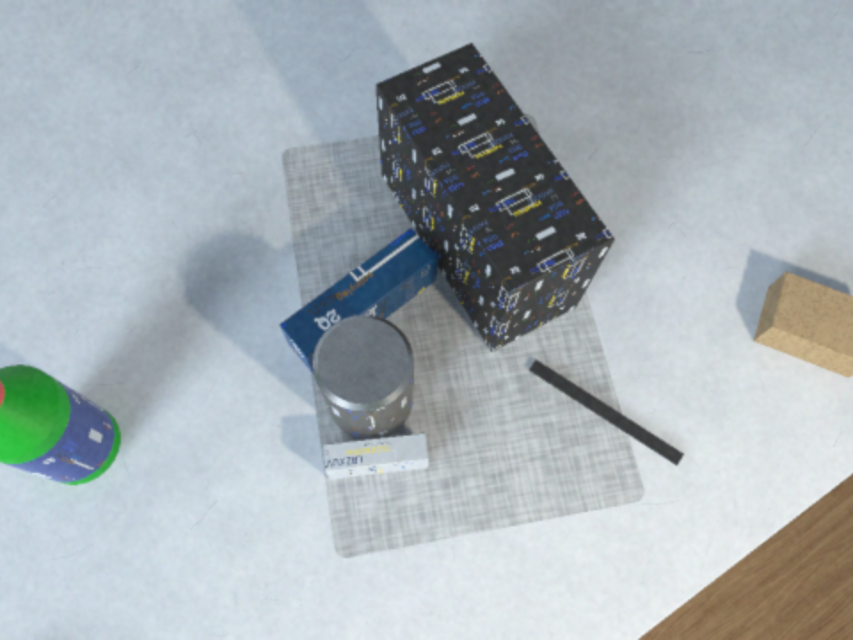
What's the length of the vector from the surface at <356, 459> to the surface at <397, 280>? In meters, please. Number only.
0.154
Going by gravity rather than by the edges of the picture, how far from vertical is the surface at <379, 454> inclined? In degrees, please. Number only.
89
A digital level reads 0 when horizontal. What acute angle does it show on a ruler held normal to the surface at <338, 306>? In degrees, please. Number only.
90
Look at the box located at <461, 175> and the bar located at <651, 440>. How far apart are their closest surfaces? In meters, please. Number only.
0.025
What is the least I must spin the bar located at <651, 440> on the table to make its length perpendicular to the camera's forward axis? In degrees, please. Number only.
35
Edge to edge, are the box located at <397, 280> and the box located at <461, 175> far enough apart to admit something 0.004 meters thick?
yep
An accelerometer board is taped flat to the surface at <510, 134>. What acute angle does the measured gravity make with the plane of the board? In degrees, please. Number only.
90
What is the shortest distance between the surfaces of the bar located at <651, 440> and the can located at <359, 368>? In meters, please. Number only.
0.105
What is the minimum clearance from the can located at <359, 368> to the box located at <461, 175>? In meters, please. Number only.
0.077
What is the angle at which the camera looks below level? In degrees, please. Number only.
69
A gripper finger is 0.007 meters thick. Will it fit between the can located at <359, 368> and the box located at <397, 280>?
yep
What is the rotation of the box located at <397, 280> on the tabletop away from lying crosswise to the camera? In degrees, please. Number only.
40
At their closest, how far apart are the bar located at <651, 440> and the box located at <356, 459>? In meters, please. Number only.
0.113
